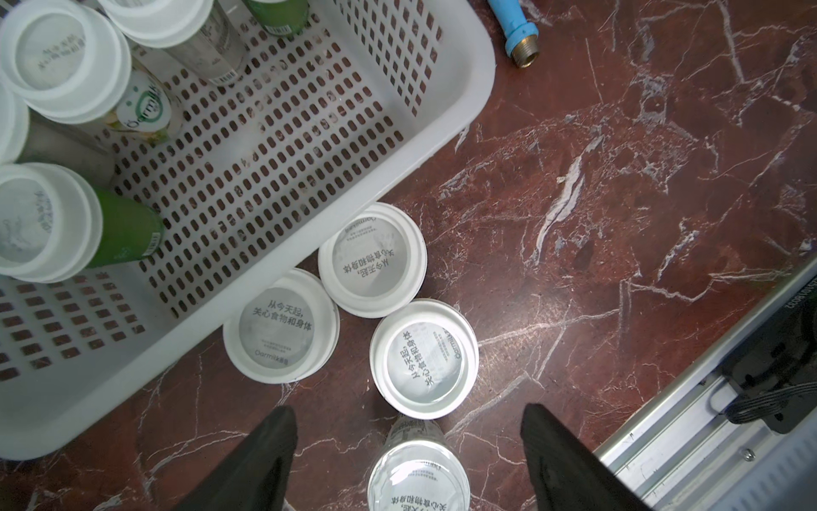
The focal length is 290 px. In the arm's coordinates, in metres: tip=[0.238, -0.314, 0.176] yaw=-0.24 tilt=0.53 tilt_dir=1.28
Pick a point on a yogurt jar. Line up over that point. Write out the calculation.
Yogurt jar: at (424, 352)
Where the gripper would land: (403, 344)
Offset right in the picture ~ 0.014 m
Offset up in the picture ~ -0.006 m
Picture right, in the arm's axes = (cos(yaw), sin(yaw)) = (cos(-0.24), sin(-0.24)) = (0.971, -0.238)
Picture up, in the arm's axes = (-sin(yaw), cos(yaw)) = (0.238, 0.971)
Move = offset right * picture right + offset up * picture up = 0.014 * (0.971, -0.238) + (-0.006) * (0.238, 0.971) = (0.012, -0.009) m
New position = tip + move = (0.238, -0.314) + (0.012, -0.009) = (0.250, -0.323) m
Length of the move = sqrt(0.012**2 + (-0.009)**2) = 0.015 m
Lined up before moving (within 0.02 m)? 0.015 < 0.02, so yes
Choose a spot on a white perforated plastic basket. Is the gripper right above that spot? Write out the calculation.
White perforated plastic basket: at (350, 100)
Where the gripper would land: (403, 344)
Offset right in the picture ~ -0.047 m
Offset up in the picture ~ 0.191 m
Picture right, in the arm's axes = (cos(yaw), sin(yaw)) = (cos(-0.24), sin(-0.24)) = (0.971, -0.238)
Picture up, in the arm's axes = (-sin(yaw), cos(yaw)) = (0.238, 0.971)
Move = offset right * picture right + offset up * picture up = -0.047 * (0.971, -0.238) + 0.191 * (0.238, 0.971) = (0.000, 0.197) m
New position = tip + move = (0.238, -0.314) + (0.000, 0.197) = (0.238, -0.117) m
Length of the move = sqrt(0.000**2 + 0.197**2) = 0.197 m
Lined up (within 0.02 m)? 0.197 >= 0.02, so no
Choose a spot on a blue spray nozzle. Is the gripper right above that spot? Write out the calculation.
Blue spray nozzle: at (520, 30)
Where the gripper would land: (403, 344)
Offset right in the picture ~ 0.100 m
Offset up in the picture ~ 0.238 m
Picture right, in the arm's axes = (cos(yaw), sin(yaw)) = (cos(-0.24), sin(-0.24)) = (0.971, -0.238)
Picture up, in the arm's axes = (-sin(yaw), cos(yaw)) = (0.238, 0.971)
Move = offset right * picture right + offset up * picture up = 0.100 * (0.971, -0.238) + 0.238 * (0.238, 0.971) = (0.154, 0.207) m
New position = tip + move = (0.238, -0.314) + (0.154, 0.207) = (0.392, -0.107) m
Length of the move = sqrt(0.154**2 + 0.207**2) = 0.258 m
Lined up (within 0.02 m)? 0.258 >= 0.02, so no
